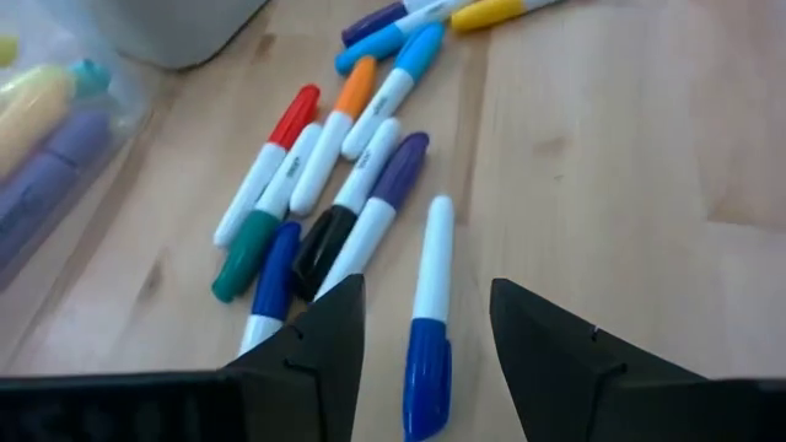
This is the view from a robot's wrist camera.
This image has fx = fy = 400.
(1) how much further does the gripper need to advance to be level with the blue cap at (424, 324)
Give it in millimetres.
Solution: The remaining forward travel before the fingers are even with the blue cap at (424, 324) is 17 millimetres.
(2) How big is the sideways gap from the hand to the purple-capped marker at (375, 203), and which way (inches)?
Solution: To line the gripper up with the purple-capped marker at (375, 203), it needs to move 0.7 inches left.
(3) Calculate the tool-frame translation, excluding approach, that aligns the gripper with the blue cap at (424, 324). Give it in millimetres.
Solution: The in-plane displacement from the gripper axis to the blue cap at (424, 324) amounts to 1 millimetre left and 22 millimetres down.
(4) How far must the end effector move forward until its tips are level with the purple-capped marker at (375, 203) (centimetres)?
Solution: Only counting the approach direction, the purple-capped marker at (375, 203) is forward of the fingertip plane by 5.4 centimetres.
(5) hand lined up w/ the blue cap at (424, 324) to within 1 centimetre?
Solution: Nope
